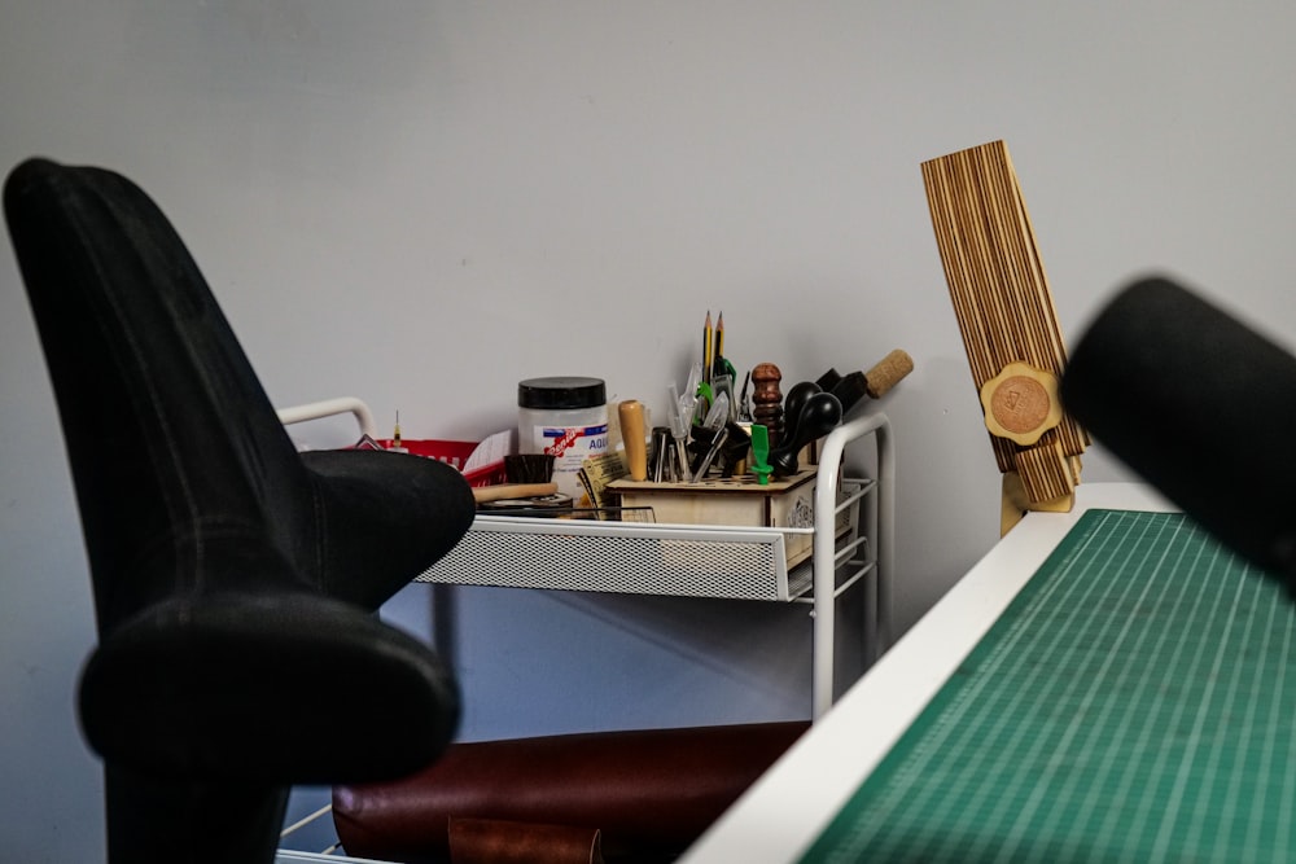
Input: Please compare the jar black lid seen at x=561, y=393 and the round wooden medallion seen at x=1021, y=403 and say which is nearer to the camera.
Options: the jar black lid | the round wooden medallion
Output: the round wooden medallion
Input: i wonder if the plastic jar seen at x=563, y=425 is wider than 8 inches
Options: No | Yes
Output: No
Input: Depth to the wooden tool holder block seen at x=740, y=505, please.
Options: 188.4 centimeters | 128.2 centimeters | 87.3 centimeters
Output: 188.4 centimeters
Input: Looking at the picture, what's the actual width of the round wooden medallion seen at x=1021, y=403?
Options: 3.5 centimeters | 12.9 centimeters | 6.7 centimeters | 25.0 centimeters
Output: 6.7 centimeters
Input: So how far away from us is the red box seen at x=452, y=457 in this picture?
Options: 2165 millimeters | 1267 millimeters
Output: 2165 millimeters
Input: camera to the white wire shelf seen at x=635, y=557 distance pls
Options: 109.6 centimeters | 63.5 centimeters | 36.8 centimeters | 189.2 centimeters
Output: 189.2 centimeters
